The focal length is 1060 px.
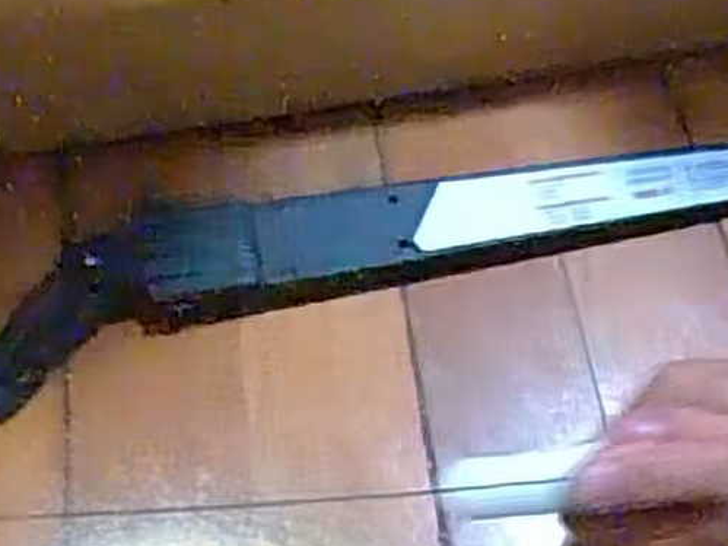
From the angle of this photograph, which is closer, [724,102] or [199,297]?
[199,297]

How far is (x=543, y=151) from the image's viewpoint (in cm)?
62.9

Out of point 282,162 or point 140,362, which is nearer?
point 140,362

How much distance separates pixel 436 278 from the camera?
1.895 feet

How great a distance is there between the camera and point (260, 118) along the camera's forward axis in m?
0.60

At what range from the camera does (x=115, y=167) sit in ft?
1.95

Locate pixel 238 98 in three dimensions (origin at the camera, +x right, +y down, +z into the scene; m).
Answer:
(-0.070, -0.098, 0.592)

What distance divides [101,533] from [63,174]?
0.20 meters

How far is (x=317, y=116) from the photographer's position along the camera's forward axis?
613 millimetres

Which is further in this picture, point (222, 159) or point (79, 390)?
point (222, 159)

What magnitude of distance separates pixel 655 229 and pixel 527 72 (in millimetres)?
117

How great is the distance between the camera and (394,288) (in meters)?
0.57

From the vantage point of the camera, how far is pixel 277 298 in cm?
56.3

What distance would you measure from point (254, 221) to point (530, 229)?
0.15 m

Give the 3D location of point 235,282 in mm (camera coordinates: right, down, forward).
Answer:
(-68, 5, 560)

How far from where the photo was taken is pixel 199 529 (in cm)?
50.4

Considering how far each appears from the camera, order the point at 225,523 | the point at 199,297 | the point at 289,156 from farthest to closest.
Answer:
the point at 289,156, the point at 199,297, the point at 225,523

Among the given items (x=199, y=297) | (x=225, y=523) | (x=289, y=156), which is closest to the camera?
(x=225, y=523)

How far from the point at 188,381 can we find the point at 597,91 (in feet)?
0.95

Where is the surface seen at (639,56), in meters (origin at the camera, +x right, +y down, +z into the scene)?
(0.159, -0.125, 0.612)

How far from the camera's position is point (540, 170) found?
0.59 meters

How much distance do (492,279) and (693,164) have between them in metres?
0.13

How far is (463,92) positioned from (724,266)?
17.7 centimetres
